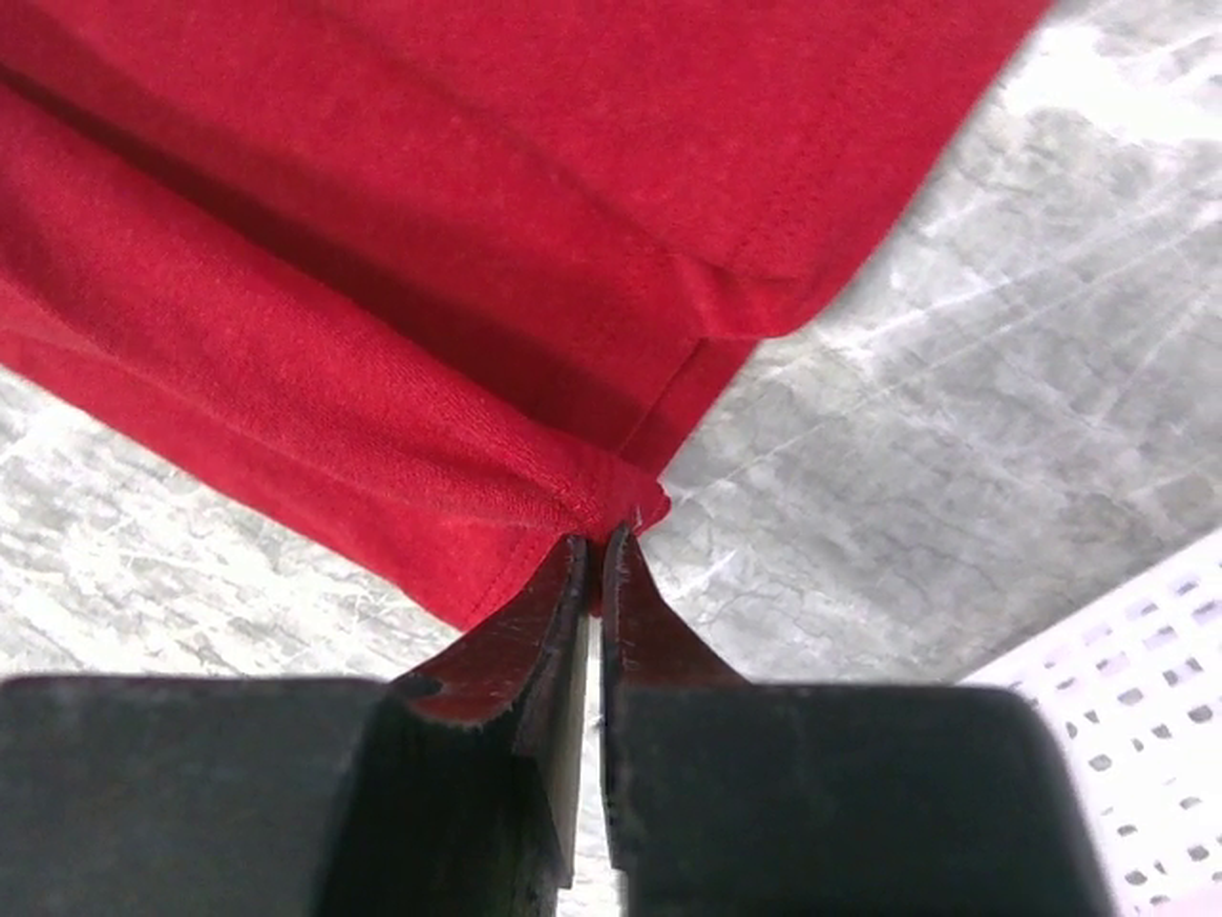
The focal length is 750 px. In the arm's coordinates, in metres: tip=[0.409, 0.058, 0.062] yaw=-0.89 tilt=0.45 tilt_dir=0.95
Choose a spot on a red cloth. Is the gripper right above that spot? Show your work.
Red cloth: pixel (422, 268)
Where the gripper would land: (619, 485)
Offset right in the image ≈ -0.049 m
Offset up in the image ≈ 0.045 m
Image right, in the arm's axes = (cos(yaw), sin(yaw)) = (cos(-0.89), sin(-0.89)) = (0.629, -0.777)
Image up, in the arm's axes = (-sin(yaw), cos(yaw)) = (0.777, 0.629)
Move = offset right × image right + offset up × image up = -0.049 × (0.629, -0.777) + 0.045 × (0.777, 0.629) = (0.004, 0.066) m
New position = tip + move = (0.409, 0.058) + (0.004, 0.066) = (0.413, 0.124) m
Distance to move = √(0.004² + 0.066²) = 0.066 m
Lined up (within 0.02 m)? 0.066 ≥ 0.02, so no
